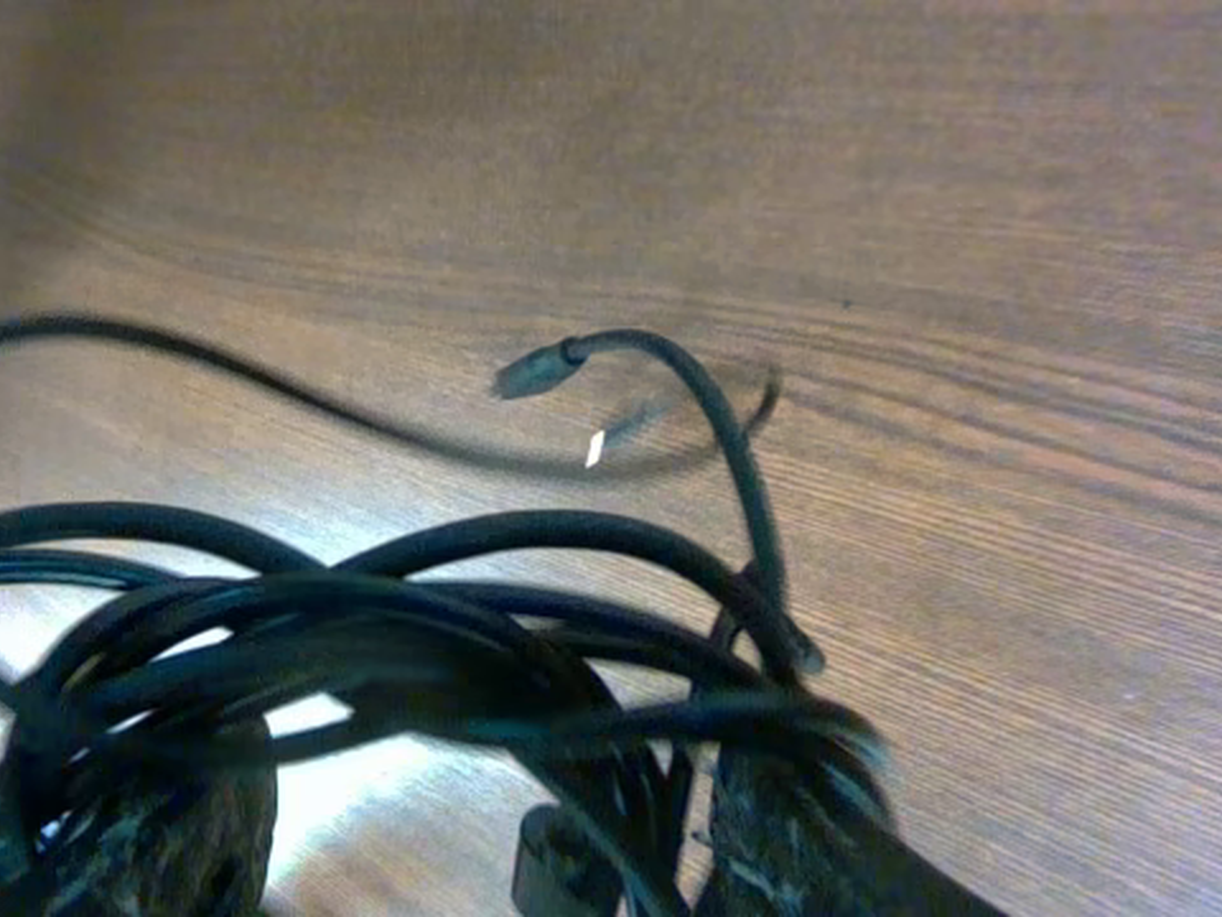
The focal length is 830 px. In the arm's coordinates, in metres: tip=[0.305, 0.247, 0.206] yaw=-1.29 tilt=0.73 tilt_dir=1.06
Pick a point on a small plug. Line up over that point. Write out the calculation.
Small plug: pixel (546, 368)
Where the gripper would land: (500, 760)
Gap right in the picture ≈ -0.116 m, after correcting for the viewing angle (in raw pixels, the point is right of the landing spot)
Gap up in the picture ≈ 0.090 m
Picture right, in the arm's axes = (cos(yaw), sin(yaw)) = (cos(-1.29), sin(-1.29)) = (0.277, -0.961)
Picture up, in the arm's axes = (-sin(yaw), cos(yaw)) = (0.961, 0.277)
Move = gap right * picture right + gap up * picture up = -0.116 * (0.277, -0.961) + 0.090 * (0.961, 0.277) = (0.054, 0.136) m
Goal = tip + move = (0.305, 0.247) + (0.054, 0.136) = (0.359, 0.383) m
Length of the move = sqrt(0.054^2 + 0.136^2) = 0.146 m
Lined up to begin with (within 0.02 m)? 0.146 >= 0.02, so no
